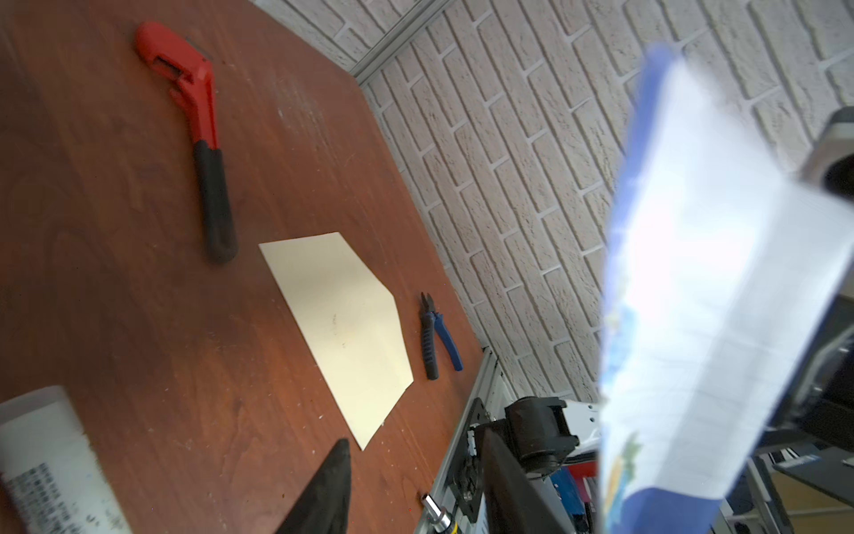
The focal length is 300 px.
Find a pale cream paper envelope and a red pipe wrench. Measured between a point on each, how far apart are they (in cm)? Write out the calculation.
Pale cream paper envelope: pixel (342, 306), depth ≈ 36.6 cm
Red pipe wrench: pixel (167, 52), depth ≈ 27.3 cm
Offset in the image plane ≈ 26.2 cm
Depth offset = 36.6 - 27.3 = 9.3 cm
Distance = √(offset in the image plane² + depth offset²) = √(26.2² + 9.3²) = 27.8 cm
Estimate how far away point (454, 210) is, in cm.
75.3
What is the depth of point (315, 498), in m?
0.069
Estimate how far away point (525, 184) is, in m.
0.681
